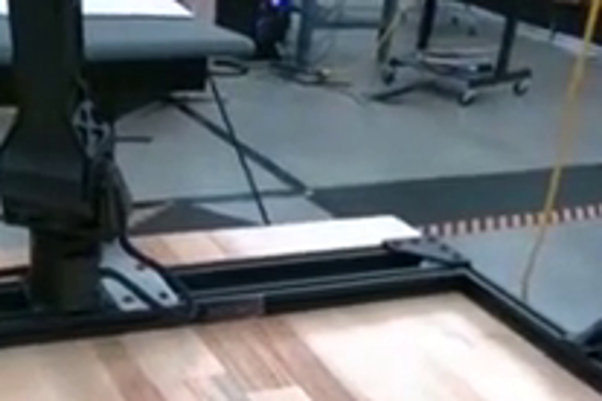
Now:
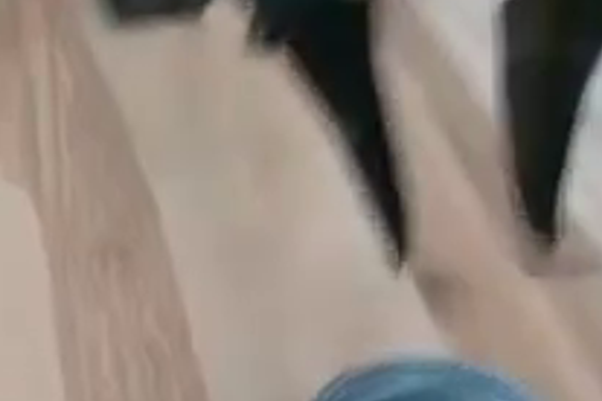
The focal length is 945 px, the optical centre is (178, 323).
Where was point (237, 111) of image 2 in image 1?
out of view
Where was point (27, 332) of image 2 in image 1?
out of view
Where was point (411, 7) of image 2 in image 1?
[159, 399]
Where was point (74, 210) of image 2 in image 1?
out of view
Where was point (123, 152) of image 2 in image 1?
out of view
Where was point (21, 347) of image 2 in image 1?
out of view
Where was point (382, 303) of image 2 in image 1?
out of view
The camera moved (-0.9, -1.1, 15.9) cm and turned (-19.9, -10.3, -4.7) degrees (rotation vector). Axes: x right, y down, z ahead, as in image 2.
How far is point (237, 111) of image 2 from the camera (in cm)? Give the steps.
In image 1: out of view, so can't triangulate
Depth ≈ 42.1 cm
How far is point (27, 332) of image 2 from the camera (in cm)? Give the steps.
In image 1: out of view, so can't triangulate
Depth ≈ 33.2 cm
